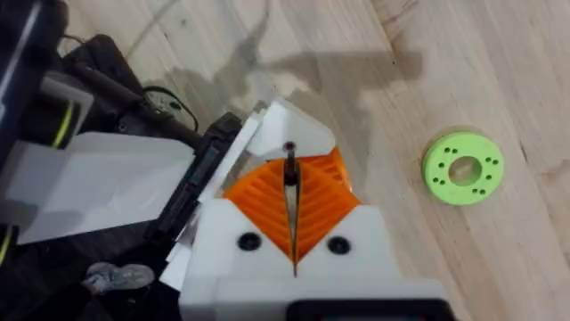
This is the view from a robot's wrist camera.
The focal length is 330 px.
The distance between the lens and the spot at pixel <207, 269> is eleven centimetres.
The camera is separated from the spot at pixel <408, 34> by thirty-seven centimetres.
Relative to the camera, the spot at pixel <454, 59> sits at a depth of thirty-seven centimetres.
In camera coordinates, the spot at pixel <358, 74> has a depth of thirty-eight centimetres.
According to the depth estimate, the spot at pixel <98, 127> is twenty-one centimetres from the camera.
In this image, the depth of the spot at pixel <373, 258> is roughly eleven centimetres.
